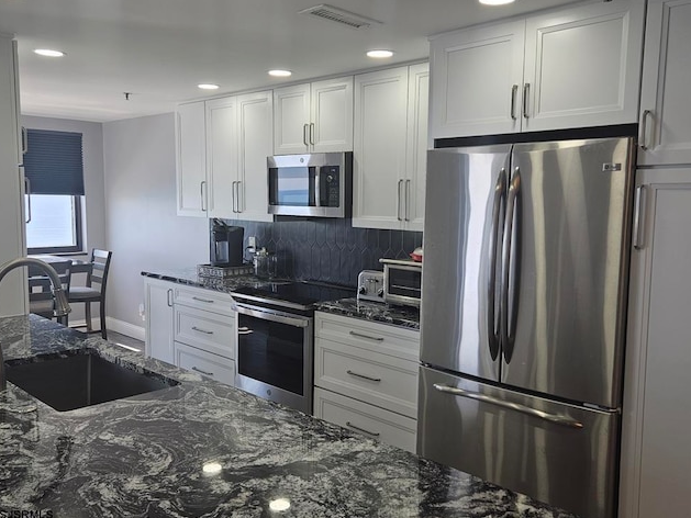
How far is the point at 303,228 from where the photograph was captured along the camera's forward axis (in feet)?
14.7

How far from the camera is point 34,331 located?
8.33 ft

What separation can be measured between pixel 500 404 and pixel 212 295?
2.34 meters

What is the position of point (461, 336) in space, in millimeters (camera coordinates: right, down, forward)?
(515, 343, 2619)

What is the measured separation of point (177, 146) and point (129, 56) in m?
1.72

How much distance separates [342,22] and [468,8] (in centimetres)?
55

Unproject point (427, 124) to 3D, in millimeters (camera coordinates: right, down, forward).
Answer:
(414, -677, 2976)

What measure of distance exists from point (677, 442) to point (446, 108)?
5.49 feet

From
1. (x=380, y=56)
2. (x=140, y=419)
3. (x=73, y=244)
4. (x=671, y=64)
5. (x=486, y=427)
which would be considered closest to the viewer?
(x=140, y=419)

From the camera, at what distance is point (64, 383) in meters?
2.24

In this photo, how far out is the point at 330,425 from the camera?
1.56 meters

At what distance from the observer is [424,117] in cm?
325

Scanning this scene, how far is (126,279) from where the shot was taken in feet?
21.7

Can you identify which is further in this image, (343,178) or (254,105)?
(254,105)

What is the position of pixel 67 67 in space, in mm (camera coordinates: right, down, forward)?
(-1709, -1179, 3632)

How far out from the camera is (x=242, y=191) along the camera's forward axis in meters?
4.45

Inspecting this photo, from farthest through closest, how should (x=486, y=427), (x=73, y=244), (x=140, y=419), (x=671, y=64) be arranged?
(x=73, y=244), (x=486, y=427), (x=671, y=64), (x=140, y=419)

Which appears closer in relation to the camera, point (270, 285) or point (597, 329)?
point (597, 329)

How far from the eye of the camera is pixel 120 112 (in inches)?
226

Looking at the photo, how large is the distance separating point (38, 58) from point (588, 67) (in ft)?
9.69

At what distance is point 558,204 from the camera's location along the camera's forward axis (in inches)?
89.4

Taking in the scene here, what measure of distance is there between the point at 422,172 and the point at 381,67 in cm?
70

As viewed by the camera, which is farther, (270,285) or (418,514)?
(270,285)
